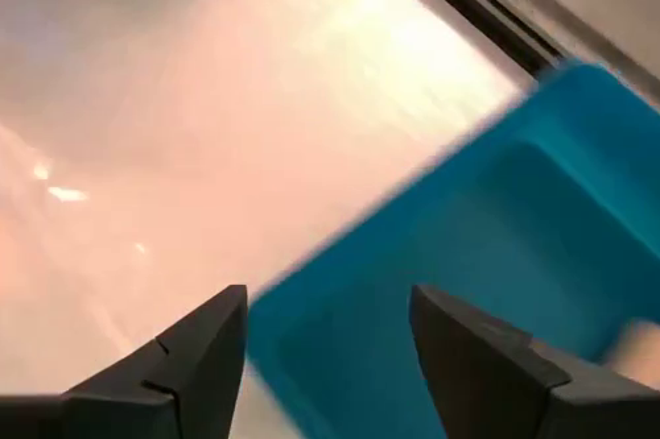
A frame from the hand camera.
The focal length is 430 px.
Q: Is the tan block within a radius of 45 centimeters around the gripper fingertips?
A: yes
